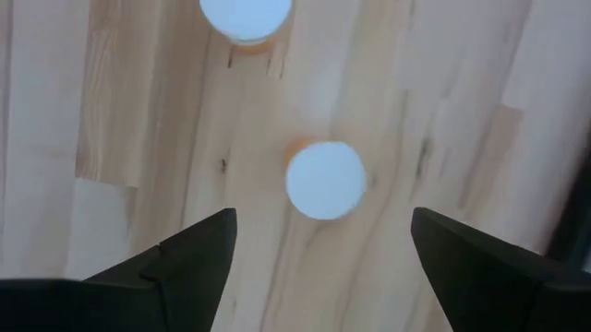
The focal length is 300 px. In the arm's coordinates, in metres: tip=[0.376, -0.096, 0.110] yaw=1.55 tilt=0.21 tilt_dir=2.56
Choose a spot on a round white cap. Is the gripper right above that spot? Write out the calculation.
Round white cap: pixel (324, 180)
Where the gripper would land: (303, 183)
Offset right in the picture ≈ 0.012 m
Offset up in the picture ≈ 0.001 m
Picture right, in the arm's axes = (cos(yaw), sin(yaw)) = (cos(1.55), sin(1.55)) = (0.021, 1.000)
Picture up, in the arm's axes = (-sin(yaw), cos(yaw)) = (-1.000, 0.021)
Move = offset right × picture right + offset up × picture up = 0.012 × (0.021, 1.000) + 0.001 × (-1.000, 0.021) = (-0.001, 0.012) m
New position = tip + move = (0.376, -0.096) + (-0.001, 0.012) = (0.375, -0.084) m
Distance to move = √((-0.001)² + 0.012²) = 0.012 m
Lined up (within 0.02 m)? 0.012 < 0.02, so yes
